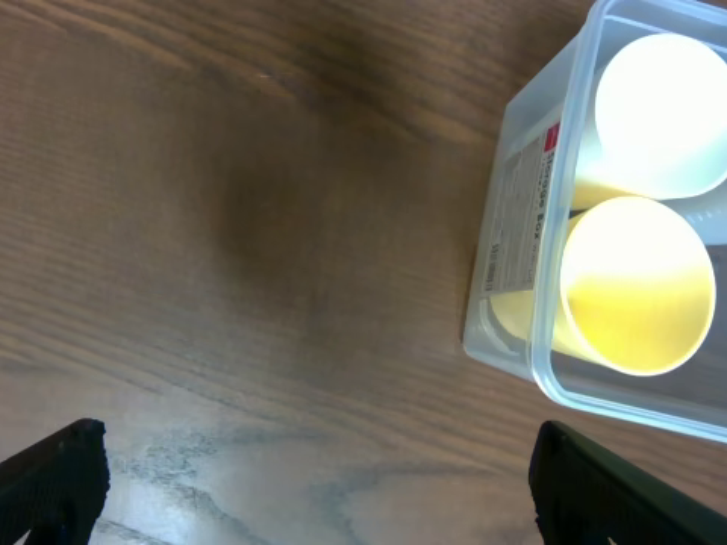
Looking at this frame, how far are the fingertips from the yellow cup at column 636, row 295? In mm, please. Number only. 218
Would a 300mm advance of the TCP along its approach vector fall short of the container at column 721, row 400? no
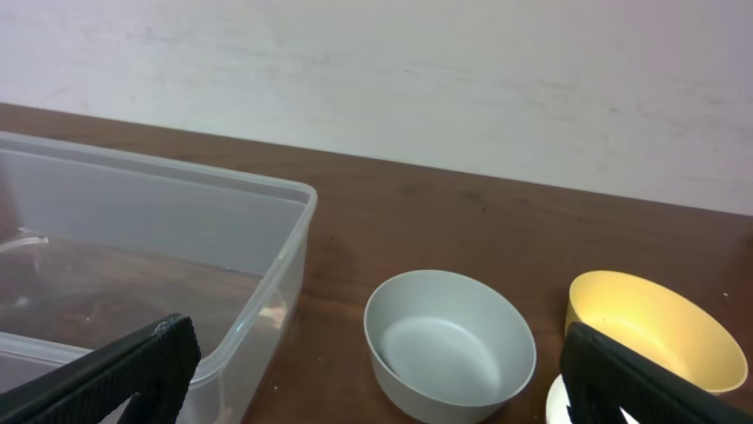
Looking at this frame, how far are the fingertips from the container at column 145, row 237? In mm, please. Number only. 338
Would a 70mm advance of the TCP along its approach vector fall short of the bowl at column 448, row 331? yes
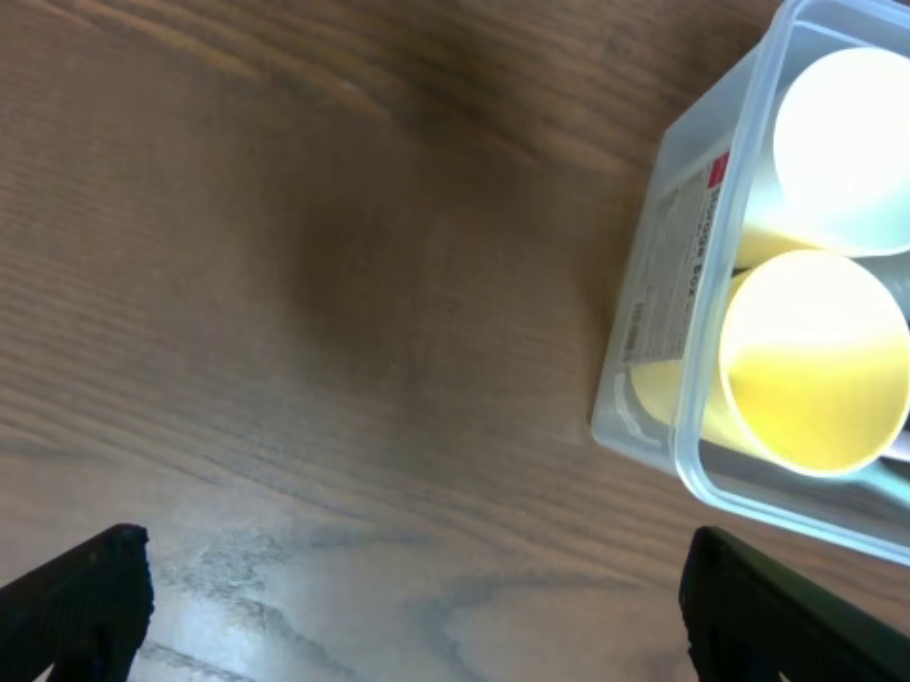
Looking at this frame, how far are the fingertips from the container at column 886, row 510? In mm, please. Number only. 325
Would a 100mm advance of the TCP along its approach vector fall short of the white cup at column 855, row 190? yes
